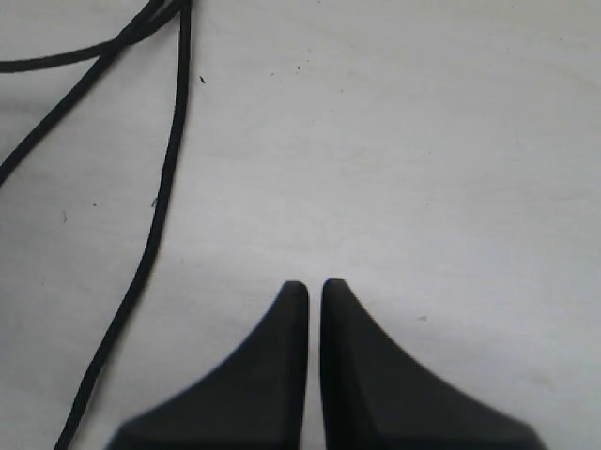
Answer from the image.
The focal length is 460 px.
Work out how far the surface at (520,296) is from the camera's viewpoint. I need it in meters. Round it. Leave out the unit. 0.24
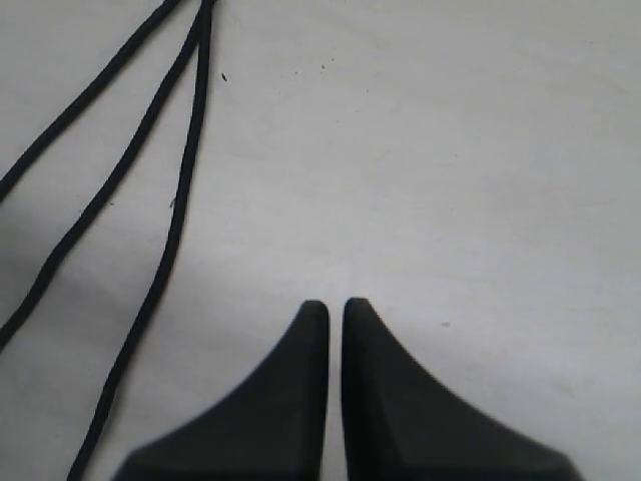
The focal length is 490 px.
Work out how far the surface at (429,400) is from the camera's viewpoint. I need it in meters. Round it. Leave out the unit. 0.07
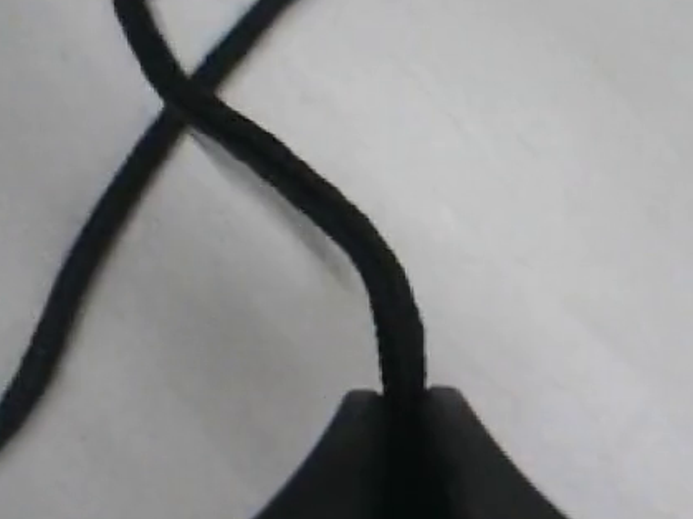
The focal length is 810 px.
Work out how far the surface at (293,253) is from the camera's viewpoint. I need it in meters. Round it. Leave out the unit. 0.20
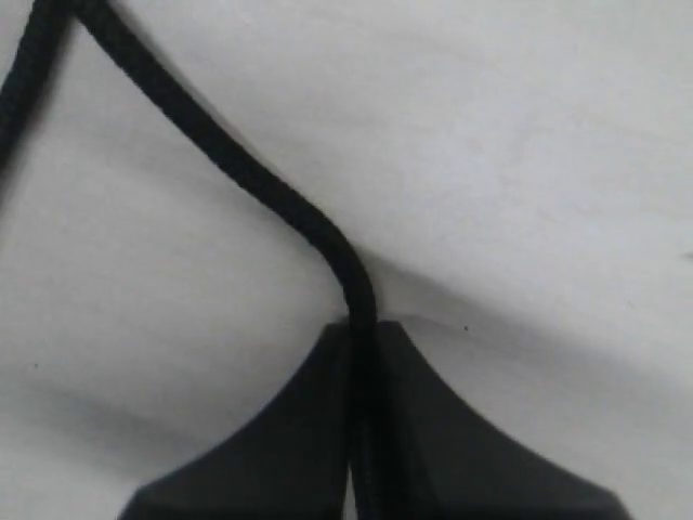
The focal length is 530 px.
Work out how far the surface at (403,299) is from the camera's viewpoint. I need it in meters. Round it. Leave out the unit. 0.13
